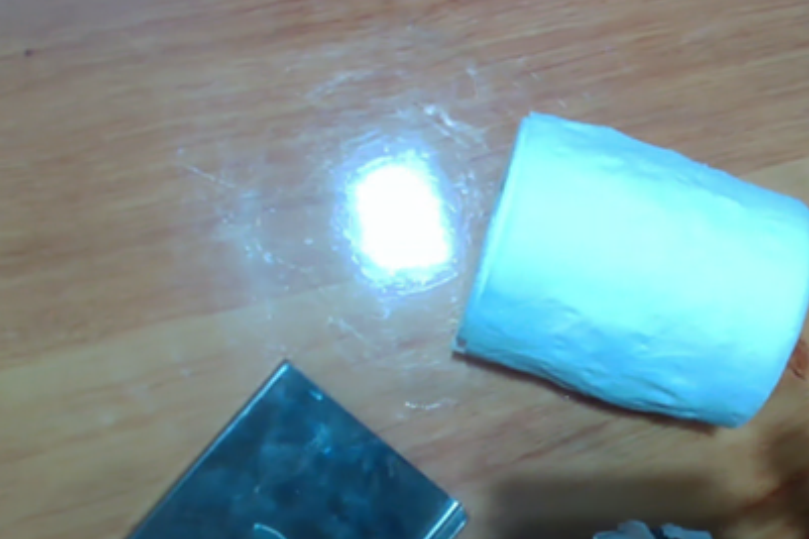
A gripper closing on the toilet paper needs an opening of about 0.11 m.
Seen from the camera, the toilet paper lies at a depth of 0.30 m.
